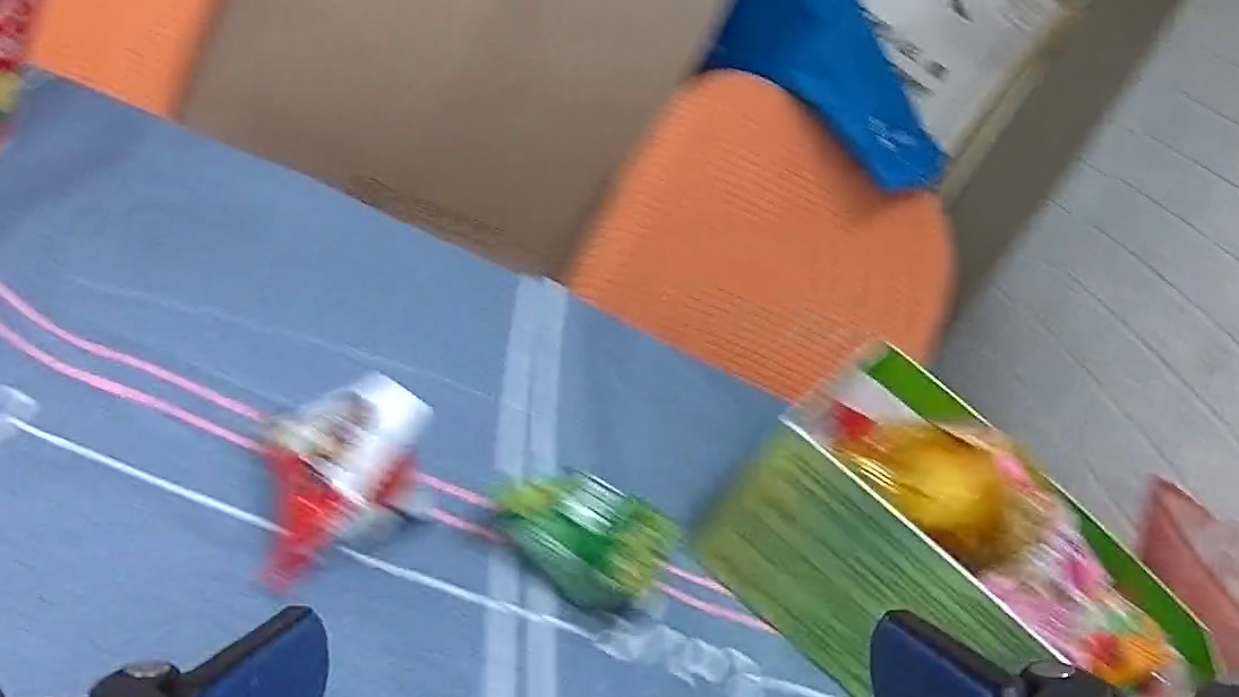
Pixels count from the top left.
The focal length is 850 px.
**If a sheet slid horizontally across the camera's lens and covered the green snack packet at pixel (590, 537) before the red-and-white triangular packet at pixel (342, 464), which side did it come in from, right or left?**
Right

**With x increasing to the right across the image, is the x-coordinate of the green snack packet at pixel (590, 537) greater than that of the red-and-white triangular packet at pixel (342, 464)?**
Yes

